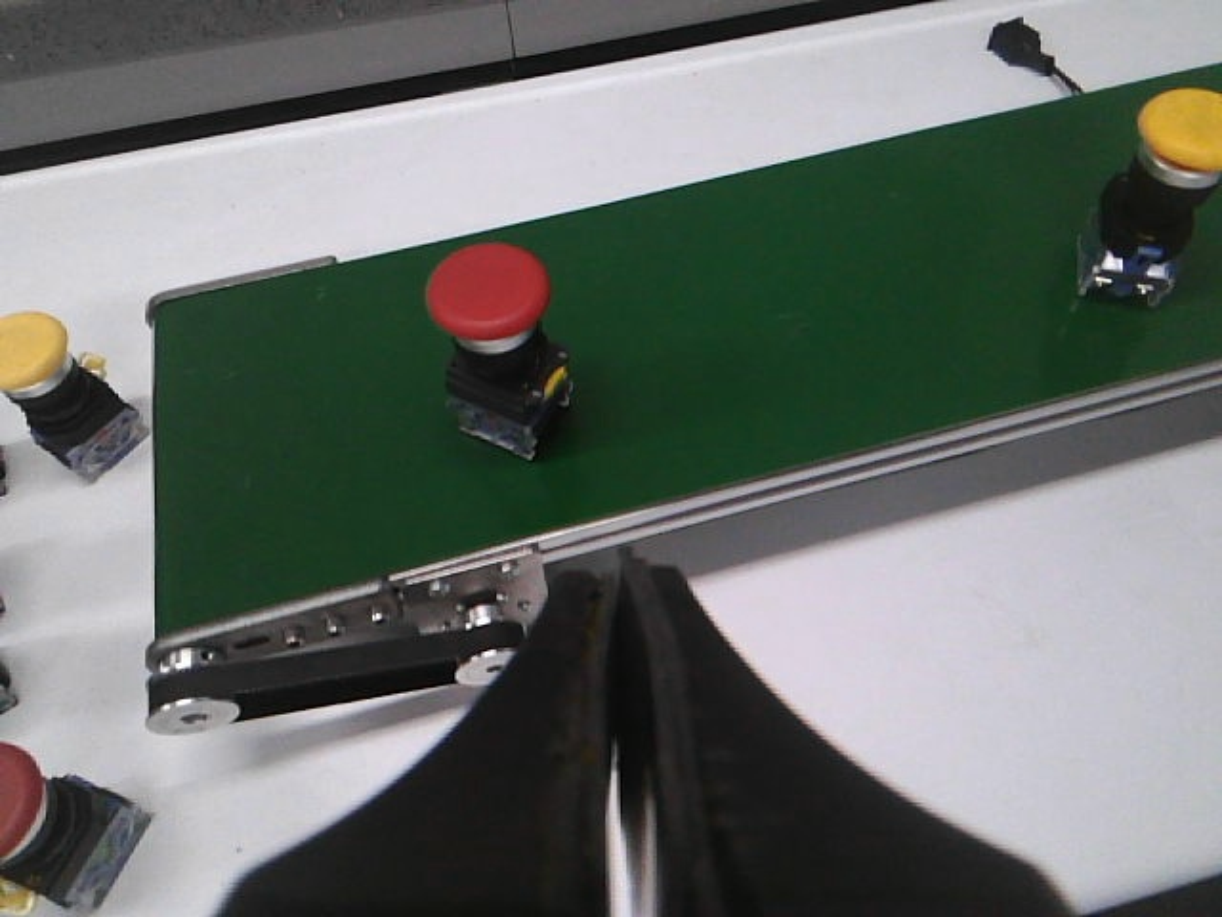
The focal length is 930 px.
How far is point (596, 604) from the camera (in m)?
0.108
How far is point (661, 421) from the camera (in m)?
0.344
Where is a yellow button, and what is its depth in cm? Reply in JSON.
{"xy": [1180, 119], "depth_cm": 31.6}
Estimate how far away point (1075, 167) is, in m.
0.406
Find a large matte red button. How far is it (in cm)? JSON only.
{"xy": [489, 291], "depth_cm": 28.1}
